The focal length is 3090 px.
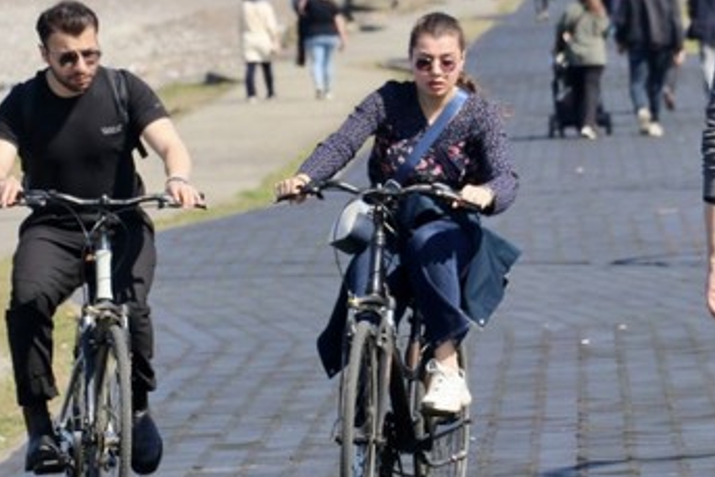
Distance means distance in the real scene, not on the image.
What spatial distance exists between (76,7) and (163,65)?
198 ft

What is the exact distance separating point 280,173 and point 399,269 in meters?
17.3

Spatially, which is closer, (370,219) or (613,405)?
(370,219)

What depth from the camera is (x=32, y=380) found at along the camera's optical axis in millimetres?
8970

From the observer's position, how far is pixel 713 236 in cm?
728

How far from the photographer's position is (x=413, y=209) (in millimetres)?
8656

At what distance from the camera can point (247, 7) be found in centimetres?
3717

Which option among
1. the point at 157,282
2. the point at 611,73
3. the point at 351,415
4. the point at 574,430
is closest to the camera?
the point at 351,415

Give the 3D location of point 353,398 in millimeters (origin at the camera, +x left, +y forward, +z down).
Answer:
(11, 8268, 430)

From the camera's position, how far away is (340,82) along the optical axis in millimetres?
42430

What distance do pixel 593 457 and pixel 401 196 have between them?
82.2 inches

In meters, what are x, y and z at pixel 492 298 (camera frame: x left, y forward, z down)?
(-0.38, 8.72, 0.17)

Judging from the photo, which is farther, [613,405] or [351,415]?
[613,405]

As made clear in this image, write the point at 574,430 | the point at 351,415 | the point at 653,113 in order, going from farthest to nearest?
the point at 653,113 → the point at 574,430 → the point at 351,415

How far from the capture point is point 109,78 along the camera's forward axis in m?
9.09

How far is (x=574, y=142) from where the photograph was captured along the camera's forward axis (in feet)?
94.7

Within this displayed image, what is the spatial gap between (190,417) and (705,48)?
69.7 feet

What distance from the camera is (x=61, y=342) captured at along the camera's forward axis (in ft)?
48.0

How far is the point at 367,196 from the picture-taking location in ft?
27.4

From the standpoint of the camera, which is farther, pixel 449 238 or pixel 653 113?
pixel 653 113

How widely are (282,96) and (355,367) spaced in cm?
3056

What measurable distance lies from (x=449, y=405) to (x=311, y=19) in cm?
2791

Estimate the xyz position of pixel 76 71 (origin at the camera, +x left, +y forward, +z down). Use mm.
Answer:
(810, 8881, -480)
